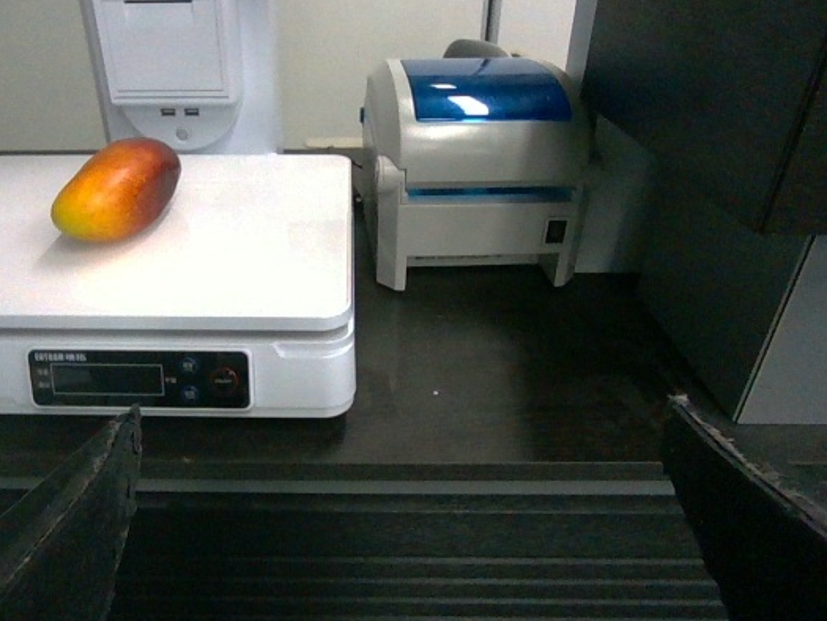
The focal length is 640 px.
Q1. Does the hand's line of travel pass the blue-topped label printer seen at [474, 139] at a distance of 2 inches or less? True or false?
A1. False

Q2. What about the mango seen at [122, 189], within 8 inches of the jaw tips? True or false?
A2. False

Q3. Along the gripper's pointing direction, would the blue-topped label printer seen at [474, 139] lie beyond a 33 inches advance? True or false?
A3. False

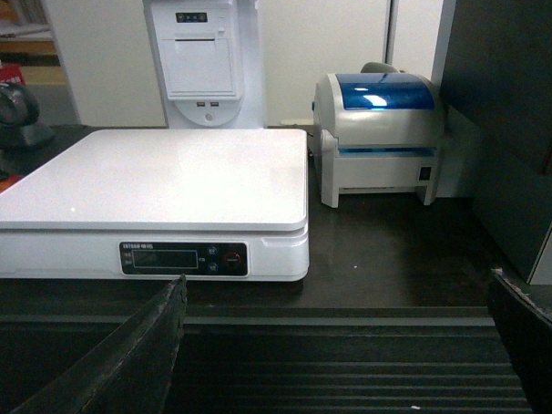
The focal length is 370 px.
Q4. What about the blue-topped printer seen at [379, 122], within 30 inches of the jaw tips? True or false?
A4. True

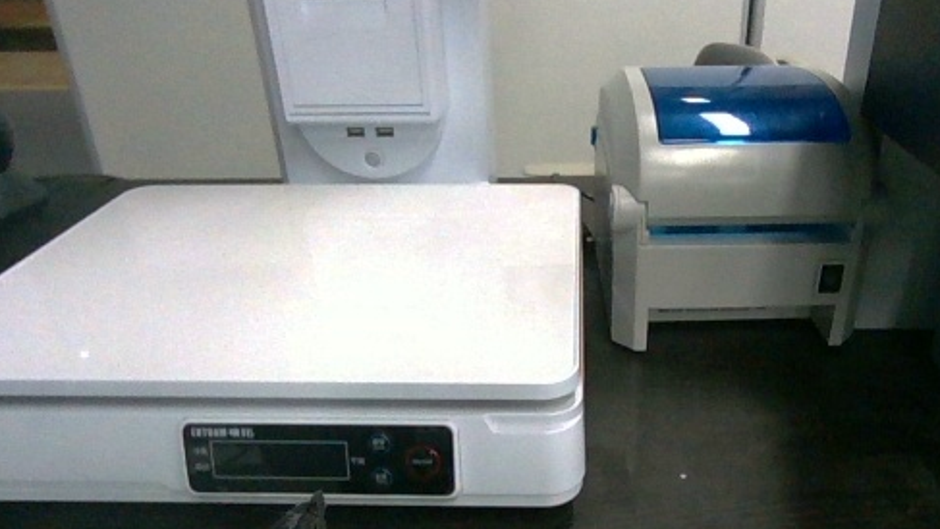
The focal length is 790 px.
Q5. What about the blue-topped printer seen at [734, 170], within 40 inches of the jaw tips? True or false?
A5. True

